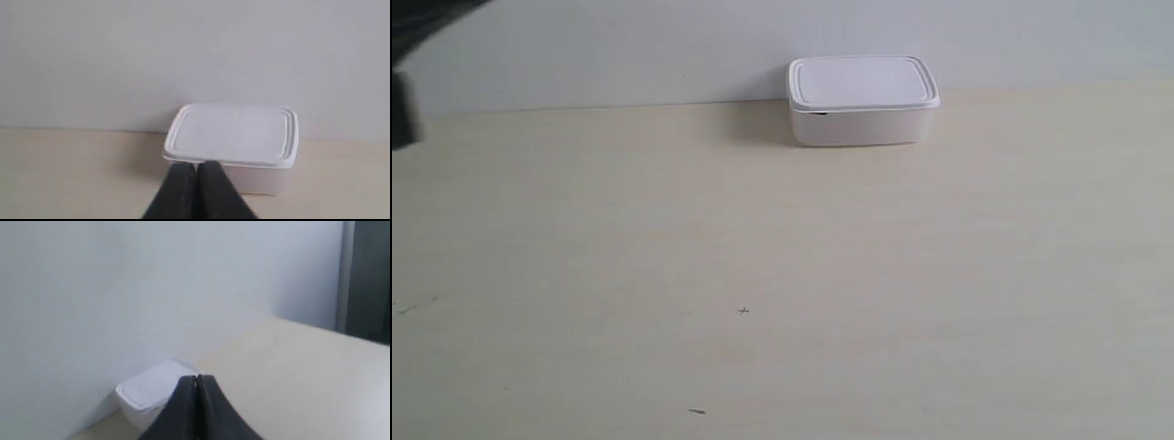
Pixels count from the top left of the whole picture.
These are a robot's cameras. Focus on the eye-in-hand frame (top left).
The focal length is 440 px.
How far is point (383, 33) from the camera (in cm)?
57.2
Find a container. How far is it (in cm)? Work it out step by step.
Pixel: (233, 142)
Opposite edges: (165, 141), (296, 153)
Apparent span = √((296 − 165)² + (153 − 141)²) = 132 px
Real span ≈ 18.7 cm
Distance = focal length × real span ÷ apparent span = 440 × 18.7 ÷ 132 = 62.3 cm
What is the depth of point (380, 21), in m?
0.563
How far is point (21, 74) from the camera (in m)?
0.736
